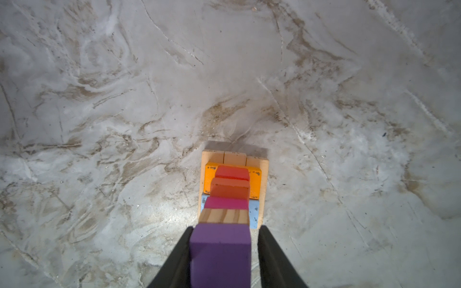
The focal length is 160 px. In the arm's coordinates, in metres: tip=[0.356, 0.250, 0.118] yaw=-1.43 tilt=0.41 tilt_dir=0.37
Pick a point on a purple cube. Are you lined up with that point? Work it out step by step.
Purple cube: at (221, 254)
Going straight down, the gripper lands at: (225, 235)
Gap right in the picture ≈ 0.000 m
Gap up in the picture ≈ 0.003 m
Picture right, in the arm's axes = (cos(yaw), sin(yaw)) = (cos(-1.43), sin(-1.43)) = (0.140, -0.990)
Picture up, in the arm's axes = (-sin(yaw), cos(yaw)) = (0.990, 0.140)
Move = gap right × picture right + gap up × picture up = 0.000 × (0.140, -0.990) + 0.003 × (0.990, 0.140) = (0.003, 0.000) m
New position = tip + move = (0.356, 0.250) + (0.003, 0.000) = (0.359, 0.250) m
Length of the move = √(0.003² + 0.000²) = 0.003 m
Lined up (within 0.02 m)? 0.003 < 0.02, so yes
